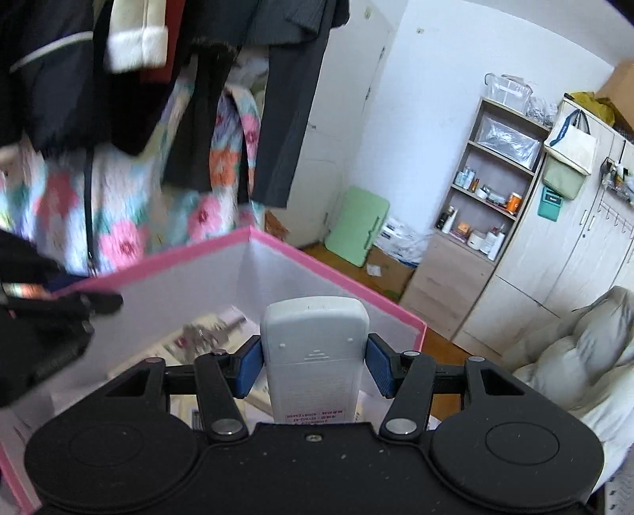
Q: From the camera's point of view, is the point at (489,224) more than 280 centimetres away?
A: no
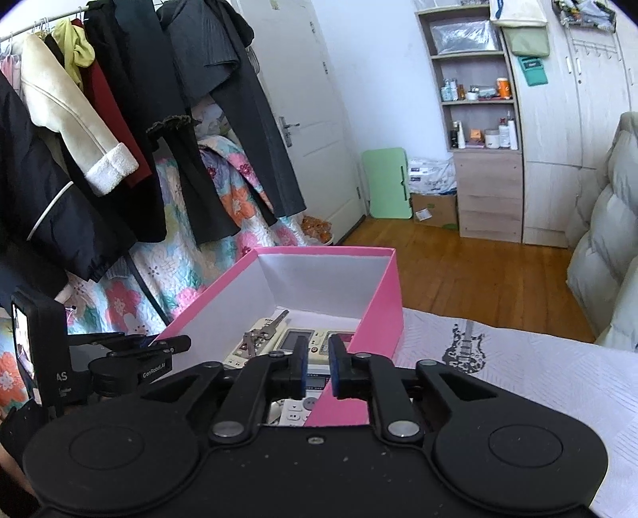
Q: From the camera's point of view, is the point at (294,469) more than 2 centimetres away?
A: yes
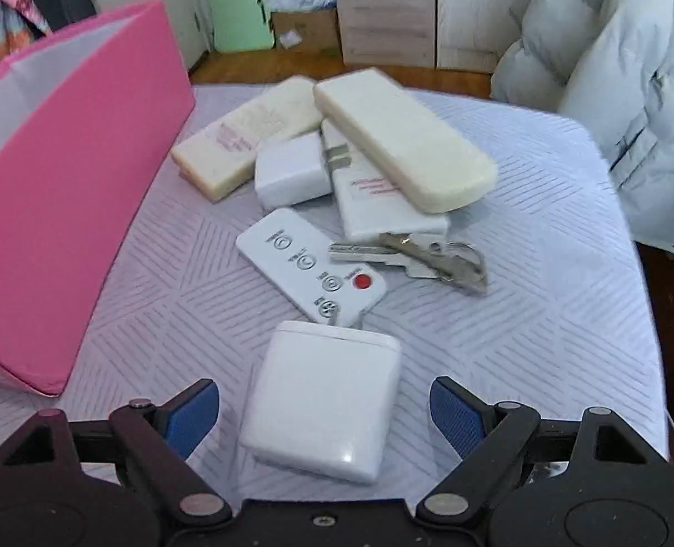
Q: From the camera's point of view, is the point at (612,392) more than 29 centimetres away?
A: no
